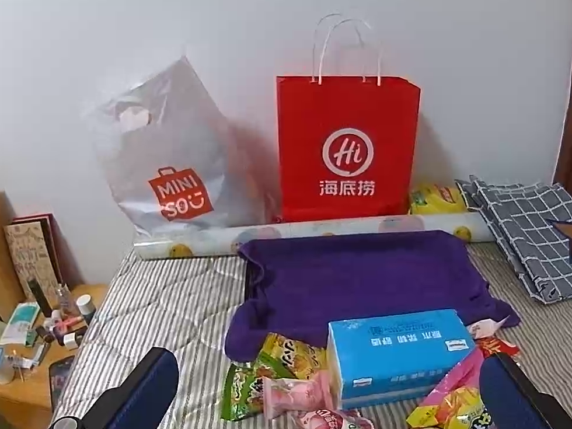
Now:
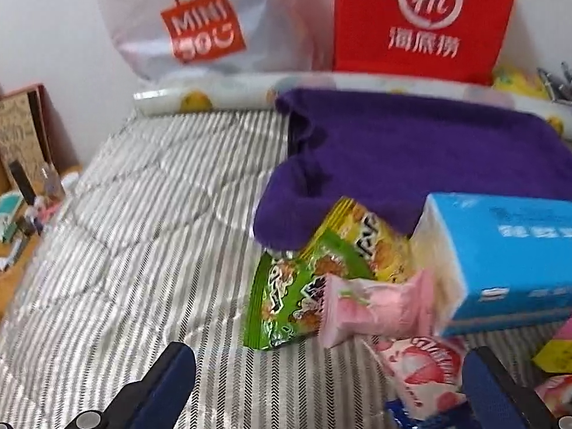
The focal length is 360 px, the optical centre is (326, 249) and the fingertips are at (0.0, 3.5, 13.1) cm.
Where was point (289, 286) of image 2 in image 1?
[243, 384]
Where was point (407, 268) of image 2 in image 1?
[317, 369]
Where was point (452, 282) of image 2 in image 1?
[338, 377]
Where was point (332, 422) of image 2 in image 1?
out of view
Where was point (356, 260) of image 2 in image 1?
[281, 367]
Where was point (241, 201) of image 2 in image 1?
[217, 330]
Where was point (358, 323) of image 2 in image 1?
[283, 403]
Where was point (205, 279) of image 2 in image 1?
[196, 382]
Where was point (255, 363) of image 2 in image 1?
[228, 428]
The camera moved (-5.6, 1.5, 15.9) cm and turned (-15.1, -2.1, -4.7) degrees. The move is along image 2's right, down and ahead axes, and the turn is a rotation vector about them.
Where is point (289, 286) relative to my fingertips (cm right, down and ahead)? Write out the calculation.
Match in image 1: (243, 384)
Lens distortion: too large to triangulate
Depth by eye ~ 20.3 cm
Right of the camera = (x - centre x) * depth / focal length = (289 - 326) * 20.3 / 360 = -2.1 cm
Down from the camera = (y - centre y) * depth / focal length = (286 - 249) * 20.3 / 360 = 2.1 cm
From the fingertips = (right, down, depth) - fingertips = (-2.1, 2.1, 20.3) - (0.0, 3.5, 13.1) = (-2.1, -1.4, 7.2) cm
Would closing now pinch that exact spot? no
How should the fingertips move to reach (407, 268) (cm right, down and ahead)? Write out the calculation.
Match in image 1: (317, 369)
Lens distortion: small
Corrected for the turn = (317, 369) rotated by (15.1, 2.1, 4.7) degrees = (325, 269)
Parallax in x = 325 - 407 = -82 px
Pixels from centre = 325 - 326 = -1 px
Depth = (focal length * move right - pixels from centre * move ahead) / parallax = (360 * (-5.6) - (-1) * 15.9) / (-82) = (-2016 - (-15.9)) / (-82) = -2000.1 / (-82) = 24.4 cm
Right of the camera = (x - centre x) * depth / focal length = (407 - 326) * 24.4 / 360 = 5.5 cm
Down from the camera = (y - centre y) * depth / focal length = (268 - 249) * 24.4 / 360 = 1.3 cm
From the fingertips = (right, down, depth) - fingertips = (5.5, 1.3, 24.4) - (0.0, 3.5, 13.1) = (5.5, -2.2, 11.3) cm
Would closing now pinch that exact spot? no
